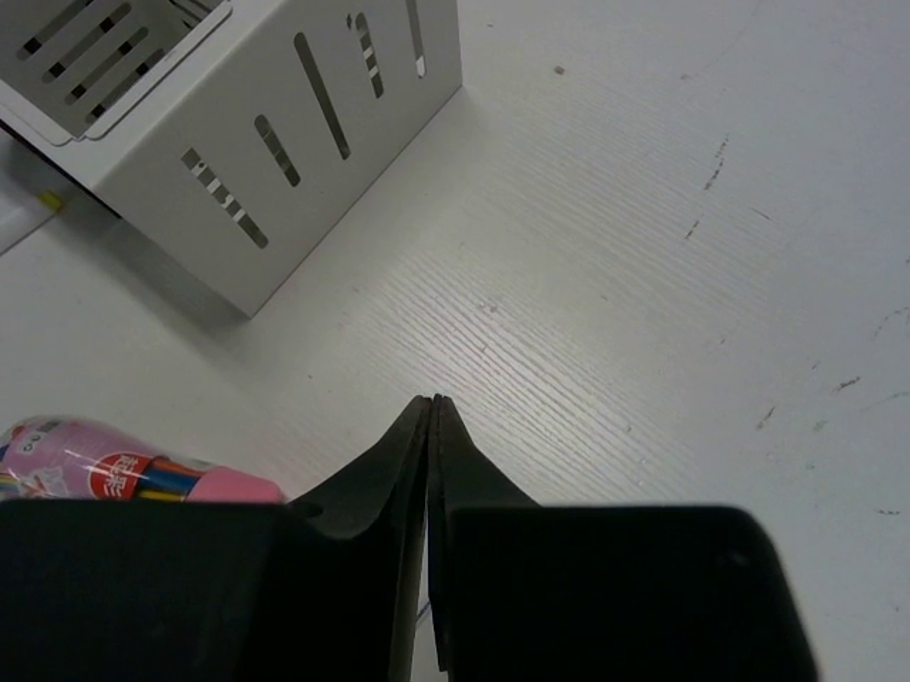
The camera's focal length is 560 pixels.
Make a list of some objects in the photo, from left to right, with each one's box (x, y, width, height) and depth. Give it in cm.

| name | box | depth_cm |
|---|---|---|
| white plastic basket | [0, 0, 461, 315] | 21.4 |
| pink bottle | [0, 416, 284, 87] | 24.1 |

